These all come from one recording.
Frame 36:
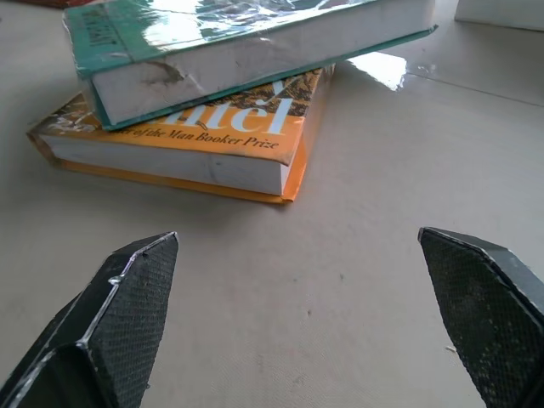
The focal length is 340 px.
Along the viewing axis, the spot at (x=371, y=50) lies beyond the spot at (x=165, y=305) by 13.6 cm.
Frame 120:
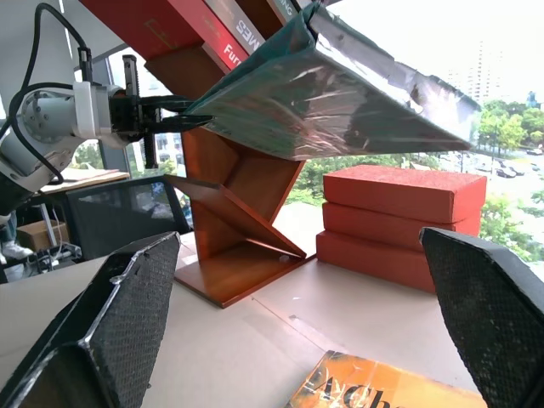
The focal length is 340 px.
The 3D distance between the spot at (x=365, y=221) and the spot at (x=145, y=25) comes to 40.5 cm.
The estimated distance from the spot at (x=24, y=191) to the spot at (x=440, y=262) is 41.5 cm.
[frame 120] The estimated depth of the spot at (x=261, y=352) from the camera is 38.7 cm.
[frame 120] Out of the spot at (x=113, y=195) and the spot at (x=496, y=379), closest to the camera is the spot at (x=496, y=379).
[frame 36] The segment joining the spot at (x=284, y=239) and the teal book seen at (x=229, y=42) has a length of 11.1 cm.
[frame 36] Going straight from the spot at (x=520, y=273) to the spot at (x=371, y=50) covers 19.9 cm.
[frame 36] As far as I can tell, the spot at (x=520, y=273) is 6.7 cm from the camera.
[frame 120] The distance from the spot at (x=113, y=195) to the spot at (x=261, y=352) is 85.6 cm.
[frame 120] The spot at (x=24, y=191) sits 36.1 cm from the camera.
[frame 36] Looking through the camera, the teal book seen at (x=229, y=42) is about 18.3 cm away.
